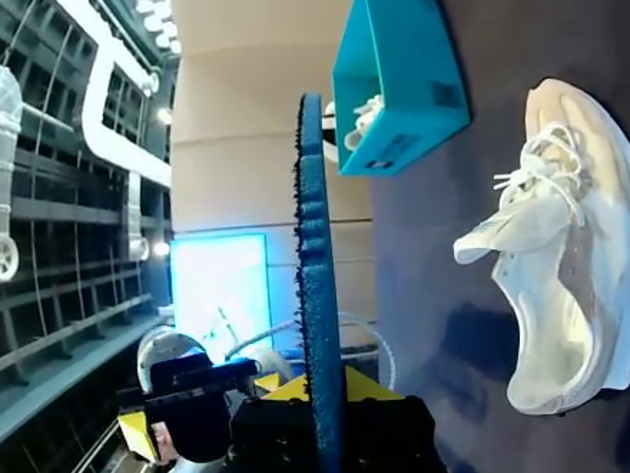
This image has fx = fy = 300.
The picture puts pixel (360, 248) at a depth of 6.8 feet.
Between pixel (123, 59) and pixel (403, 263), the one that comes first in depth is pixel (403, 263).
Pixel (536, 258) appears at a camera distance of 0.6 feet.
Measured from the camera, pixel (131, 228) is 17.0 feet away.
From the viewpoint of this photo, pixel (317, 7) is 5.8 feet away.
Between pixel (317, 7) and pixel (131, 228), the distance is 17.1 feet.
